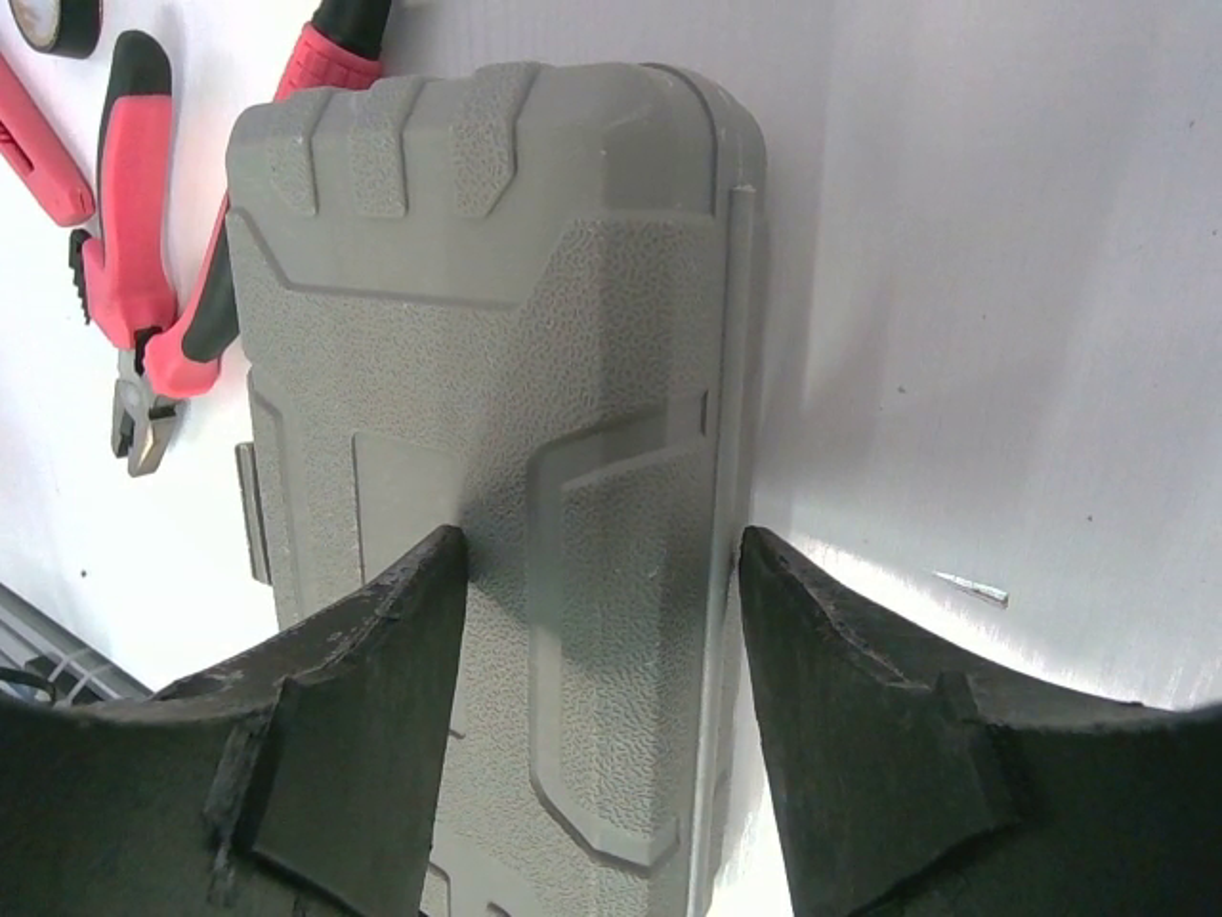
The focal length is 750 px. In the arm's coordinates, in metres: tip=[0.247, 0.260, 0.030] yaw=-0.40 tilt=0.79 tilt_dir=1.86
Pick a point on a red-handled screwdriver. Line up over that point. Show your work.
Red-handled screwdriver: pixel (337, 52)
Where the gripper would land: (607, 542)
Offset right in the image ≈ -0.090 m
Offset up in the image ≈ 0.100 m
Image right, in the arm's axes = (cos(yaw), sin(yaw)) = (cos(-0.40), sin(-0.40)) = (0.921, -0.389)
Image up, in the arm's axes = (-sin(yaw), cos(yaw)) = (0.389, 0.921)
Move = offset right × image right + offset up × image up = -0.090 × (0.921, -0.389) + 0.100 × (0.389, 0.921) = (-0.044, 0.127) m
New position = tip + move = (0.247, 0.260) + (-0.044, 0.127) = (0.203, 0.387) m
Distance to move = √((-0.044)² + 0.127²) = 0.134 m
Lined up already (within 0.02 m)? 0.134 ≥ 0.02, so no
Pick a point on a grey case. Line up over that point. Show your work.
Grey case: pixel (493, 266)
Where the gripper would land: (607, 542)
Offset right in the image ≈ -0.006 m
Offset up in the image ≈ 0.055 m
Image right, in the arm's axes = (cos(yaw), sin(yaw)) = (cos(-0.40), sin(-0.40)) = (0.921, -0.389)
Image up, in the arm's axes = (-sin(yaw), cos(yaw)) = (0.389, 0.921)
Move = offset right × image right + offset up × image up = -0.006 × (0.921, -0.389) + 0.055 × (0.389, 0.921) = (0.016, 0.053) m
New position = tip + move = (0.247, 0.260) + (0.016, 0.053) = (0.263, 0.313) m
Distance to move = √(0.016² + 0.053²) = 0.055 m
Lined up already (within 0.02 m)? 0.055 ≥ 0.02, so no
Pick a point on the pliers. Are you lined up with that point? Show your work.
Pliers: pixel (125, 287)
Where the gripper would land: (607, 542)
Offset right in the image ≈ -0.202 m
Offset up in the image ≈ 0.039 m
Image right, in the arm's axes = (cos(yaw), sin(yaw)) = (cos(-0.40), sin(-0.40)) = (0.921, -0.389)
Image up, in the arm's axes = (-sin(yaw), cos(yaw)) = (0.389, 0.921)
Move = offset right × image right + offset up × image up = -0.202 × (0.921, -0.389) + 0.039 × (0.389, 0.921) = (-0.171, 0.114) m
New position = tip + move = (0.247, 0.260) + (-0.171, 0.114) = (0.076, 0.374) m
Distance to move = √((-0.171)² + 0.114²) = 0.206 m
Lined up (within 0.02 m)? 0.206 ≥ 0.02, so no
